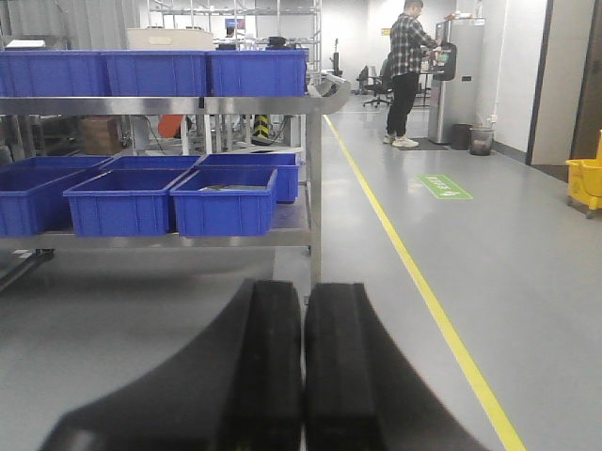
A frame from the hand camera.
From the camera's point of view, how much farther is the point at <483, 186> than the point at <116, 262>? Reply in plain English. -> Around 3.8 ft, I think.
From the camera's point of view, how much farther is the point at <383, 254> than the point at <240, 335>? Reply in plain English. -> Around 7.7 ft, I think.
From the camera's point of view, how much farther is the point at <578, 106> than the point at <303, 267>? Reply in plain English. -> Around 6.1 ft, I think.
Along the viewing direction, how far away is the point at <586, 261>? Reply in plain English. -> Maybe 7.6 ft.
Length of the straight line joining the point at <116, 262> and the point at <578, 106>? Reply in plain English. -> I'd say 13.4 ft.
